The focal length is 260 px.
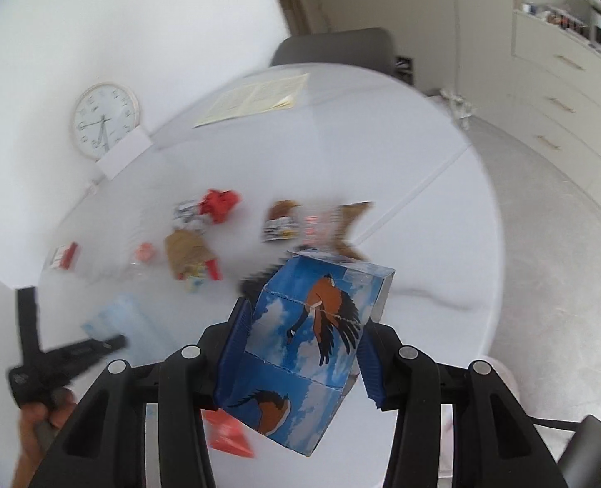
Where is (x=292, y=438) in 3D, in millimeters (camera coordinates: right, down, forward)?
(-3, 73, 76)

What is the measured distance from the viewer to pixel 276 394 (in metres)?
0.087

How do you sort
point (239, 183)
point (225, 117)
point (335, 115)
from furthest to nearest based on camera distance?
point (225, 117) → point (335, 115) → point (239, 183)

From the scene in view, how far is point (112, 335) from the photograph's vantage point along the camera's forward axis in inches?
13.66

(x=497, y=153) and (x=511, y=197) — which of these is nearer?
(x=511, y=197)

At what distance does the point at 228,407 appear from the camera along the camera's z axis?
0.088 meters

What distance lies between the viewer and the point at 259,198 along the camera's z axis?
1.348 ft

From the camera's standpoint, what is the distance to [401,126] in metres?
0.423

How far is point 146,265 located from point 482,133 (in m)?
1.973

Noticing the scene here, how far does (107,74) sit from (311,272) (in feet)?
2.998

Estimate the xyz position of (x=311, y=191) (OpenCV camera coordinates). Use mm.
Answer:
(17, -81, 390)

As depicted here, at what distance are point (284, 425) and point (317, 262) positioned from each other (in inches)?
2.88

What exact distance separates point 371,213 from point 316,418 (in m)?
0.296

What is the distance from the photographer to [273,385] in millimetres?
89

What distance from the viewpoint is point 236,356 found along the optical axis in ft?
0.284

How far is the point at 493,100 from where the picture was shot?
1165mm

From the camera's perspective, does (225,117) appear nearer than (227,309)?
No

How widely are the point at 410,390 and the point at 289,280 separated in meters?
0.073

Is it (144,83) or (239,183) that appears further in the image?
(144,83)

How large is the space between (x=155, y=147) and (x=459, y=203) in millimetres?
811

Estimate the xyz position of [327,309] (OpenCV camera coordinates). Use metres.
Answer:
(0.011, 0.027, 0.102)

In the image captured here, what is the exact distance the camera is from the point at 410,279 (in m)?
0.279

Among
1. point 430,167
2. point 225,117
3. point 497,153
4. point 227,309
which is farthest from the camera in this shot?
point 497,153
